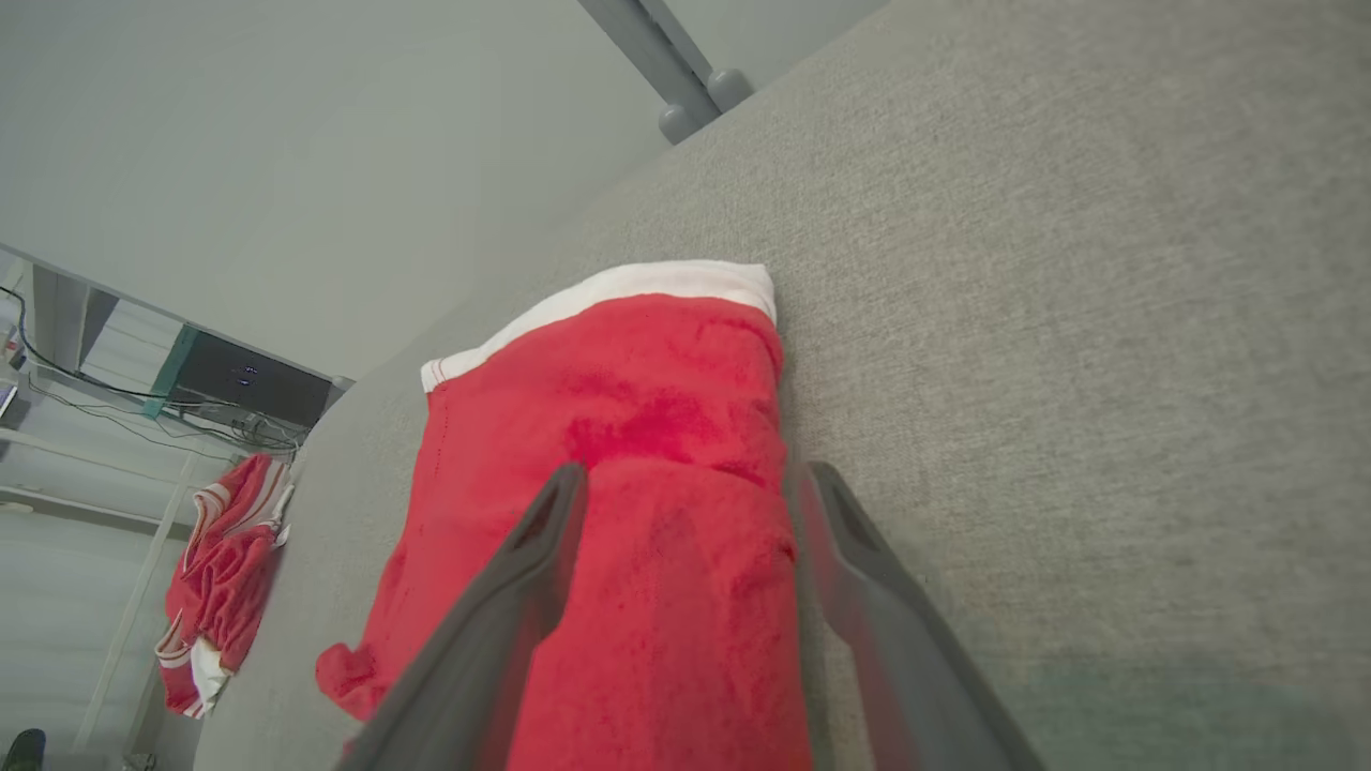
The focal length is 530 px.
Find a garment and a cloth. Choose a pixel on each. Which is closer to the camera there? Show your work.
Garment: at (621, 383), depth ≈ 15.1 cm
Cloth: at (221, 581), depth ≈ 42.2 cm
Comparison: 15.1 < 42.2
Answer: garment
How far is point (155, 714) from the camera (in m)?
2.15
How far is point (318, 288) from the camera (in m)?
0.88
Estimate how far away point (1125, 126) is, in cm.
13.1
